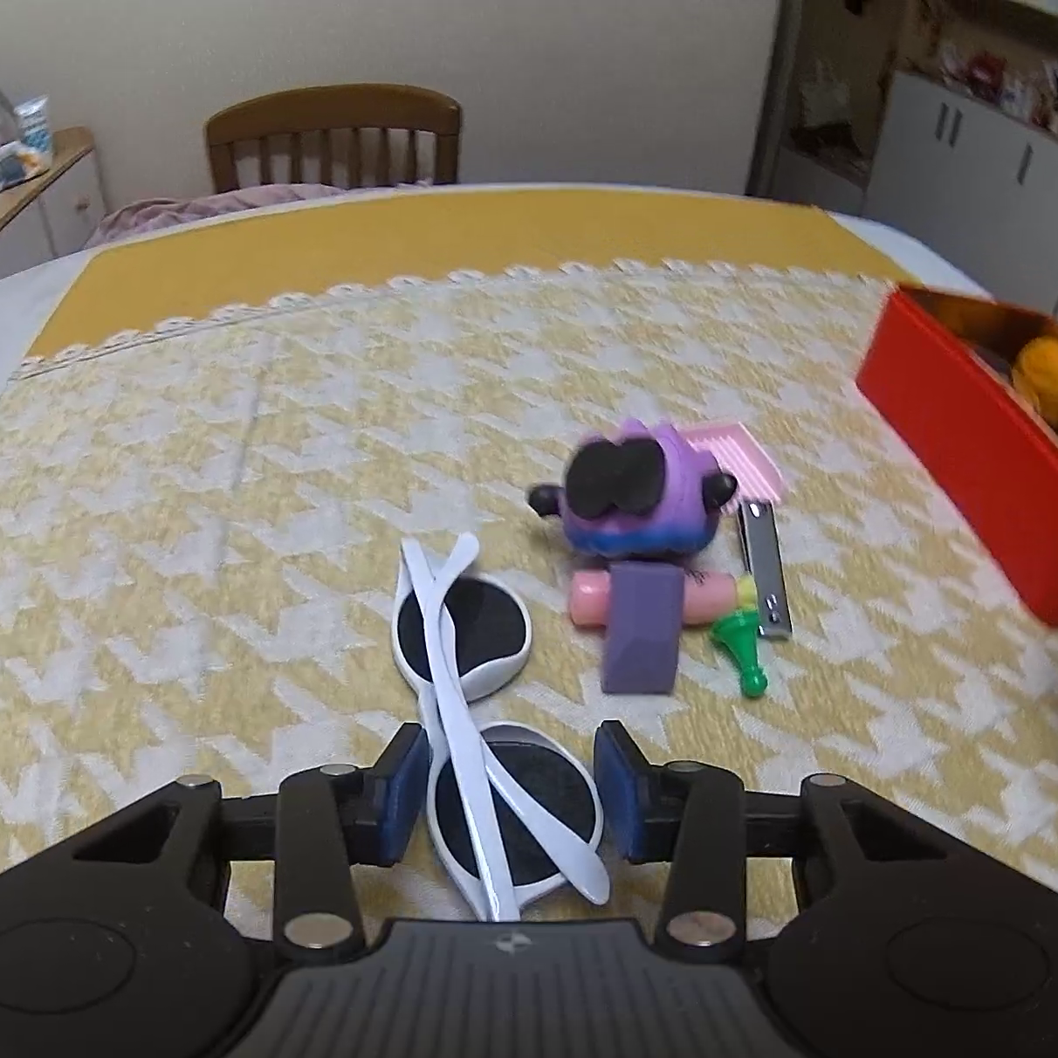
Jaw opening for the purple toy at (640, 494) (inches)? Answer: 1.9
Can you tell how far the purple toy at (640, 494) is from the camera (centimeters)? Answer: 18.3
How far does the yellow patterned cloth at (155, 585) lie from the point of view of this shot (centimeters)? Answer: 20.9
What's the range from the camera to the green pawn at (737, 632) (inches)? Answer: 7.7
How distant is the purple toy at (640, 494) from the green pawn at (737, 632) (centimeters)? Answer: 5.4
